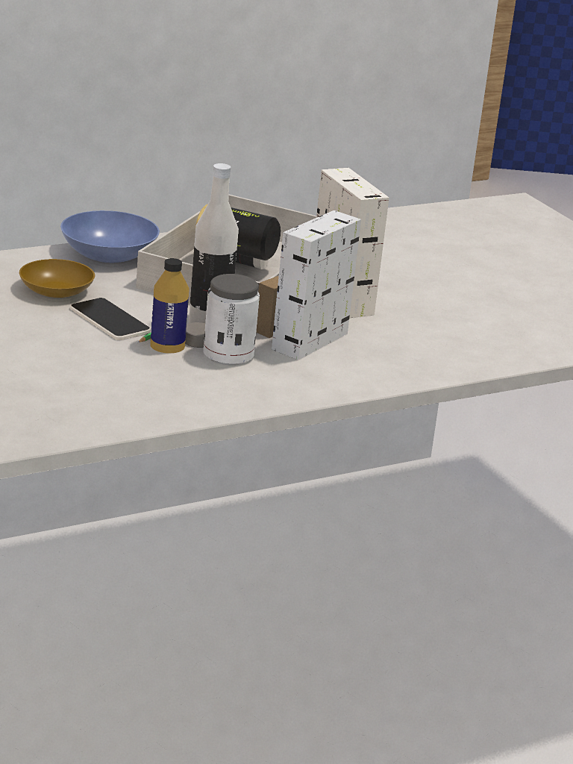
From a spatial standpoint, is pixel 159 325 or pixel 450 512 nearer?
pixel 159 325

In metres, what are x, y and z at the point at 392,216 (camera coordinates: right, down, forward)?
(0.228, -0.355, 3.767)

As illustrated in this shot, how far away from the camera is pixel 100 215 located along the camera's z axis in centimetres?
348.9

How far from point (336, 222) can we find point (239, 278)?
0.200 metres

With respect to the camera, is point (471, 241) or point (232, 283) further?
point (471, 241)

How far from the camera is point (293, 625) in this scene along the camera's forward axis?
12.385 feet

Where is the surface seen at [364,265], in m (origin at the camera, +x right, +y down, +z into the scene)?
(0.143, -0.215, 3.228)

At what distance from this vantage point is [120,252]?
10.956 feet

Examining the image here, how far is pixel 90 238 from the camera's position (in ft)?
11.378

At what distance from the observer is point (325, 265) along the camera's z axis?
3.052m

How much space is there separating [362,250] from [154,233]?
0.459 m

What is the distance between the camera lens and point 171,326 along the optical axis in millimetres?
3037

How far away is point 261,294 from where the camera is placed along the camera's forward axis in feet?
10.282

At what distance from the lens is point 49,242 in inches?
145.79

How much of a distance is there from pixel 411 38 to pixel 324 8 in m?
0.245

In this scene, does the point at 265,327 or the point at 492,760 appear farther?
the point at 492,760

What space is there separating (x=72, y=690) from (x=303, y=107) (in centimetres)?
135.3
